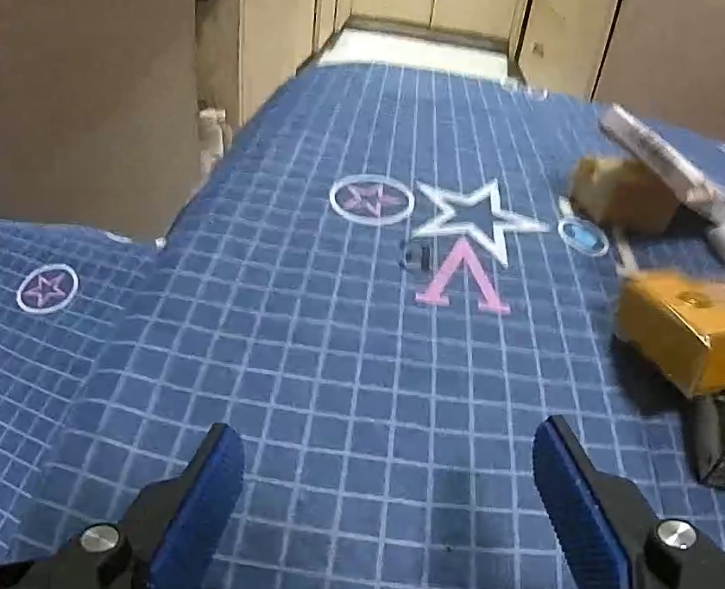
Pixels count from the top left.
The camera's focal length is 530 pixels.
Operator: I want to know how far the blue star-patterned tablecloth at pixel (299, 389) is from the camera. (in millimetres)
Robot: I'd say 168mm.
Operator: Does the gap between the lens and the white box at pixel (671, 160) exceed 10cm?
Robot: Yes.
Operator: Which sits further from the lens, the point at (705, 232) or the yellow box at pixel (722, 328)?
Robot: The point at (705, 232) is farther.
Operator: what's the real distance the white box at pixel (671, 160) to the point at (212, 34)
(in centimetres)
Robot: I get 110.1cm.
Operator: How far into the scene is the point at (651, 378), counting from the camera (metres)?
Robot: That's 0.182m.
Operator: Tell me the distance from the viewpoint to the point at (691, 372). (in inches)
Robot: About 5.9in from the camera.
